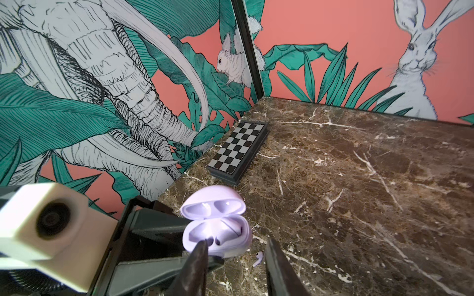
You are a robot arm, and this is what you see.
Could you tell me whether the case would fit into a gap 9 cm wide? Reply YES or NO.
YES
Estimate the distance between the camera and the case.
11.5 cm
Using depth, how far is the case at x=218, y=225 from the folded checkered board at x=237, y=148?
47.1 cm
